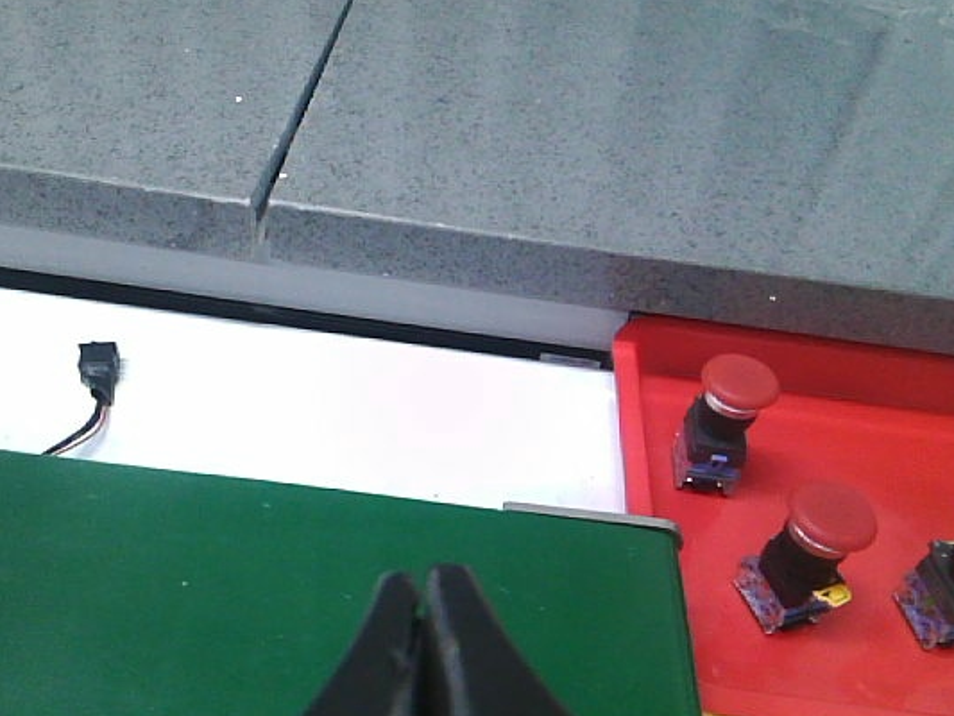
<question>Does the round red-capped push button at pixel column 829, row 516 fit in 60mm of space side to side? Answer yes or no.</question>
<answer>Yes</answer>
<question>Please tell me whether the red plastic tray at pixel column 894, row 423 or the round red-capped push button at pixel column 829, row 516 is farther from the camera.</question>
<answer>The red plastic tray</answer>
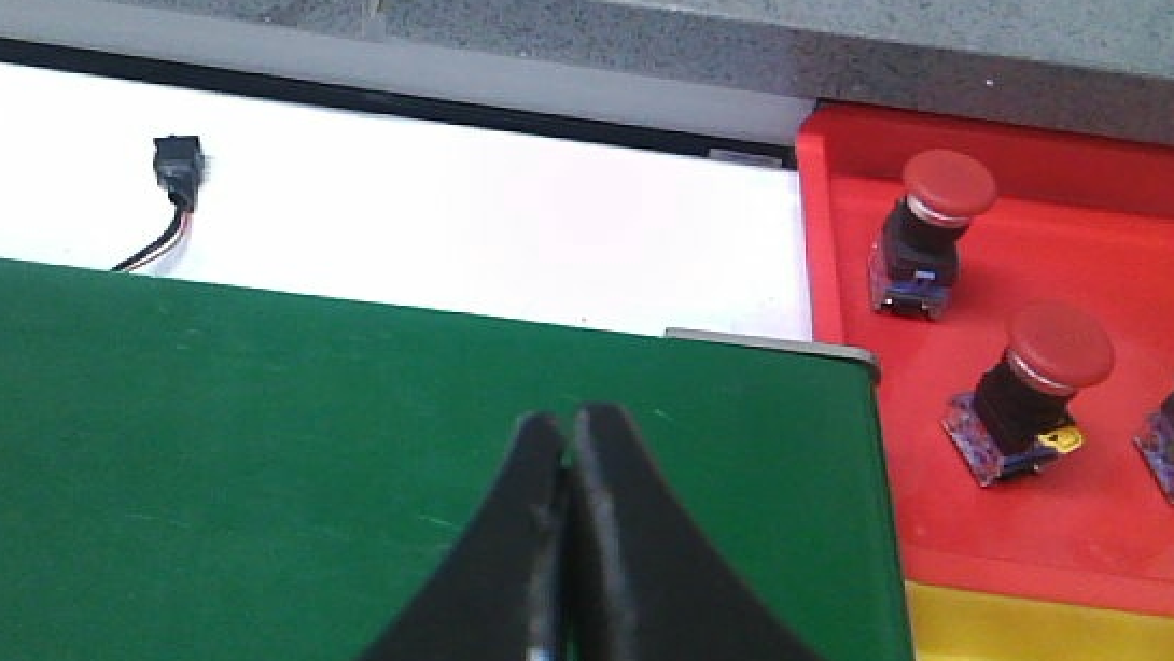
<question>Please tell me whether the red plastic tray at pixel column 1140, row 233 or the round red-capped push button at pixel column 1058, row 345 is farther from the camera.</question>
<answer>The red plastic tray</answer>
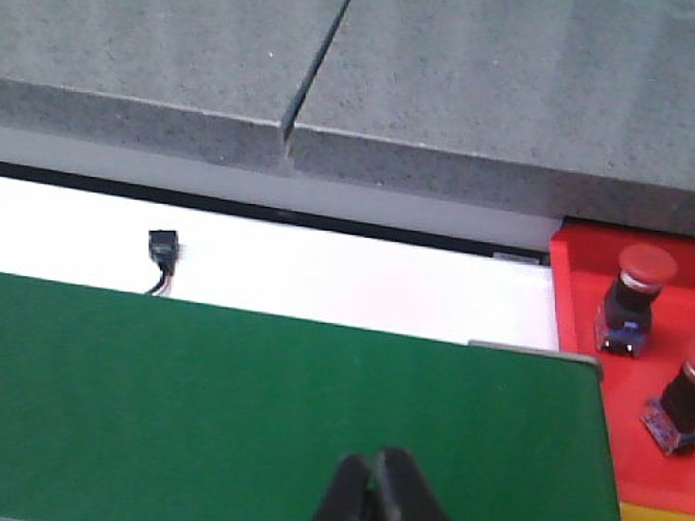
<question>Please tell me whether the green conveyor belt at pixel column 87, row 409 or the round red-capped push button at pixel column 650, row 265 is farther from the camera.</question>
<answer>The round red-capped push button</answer>
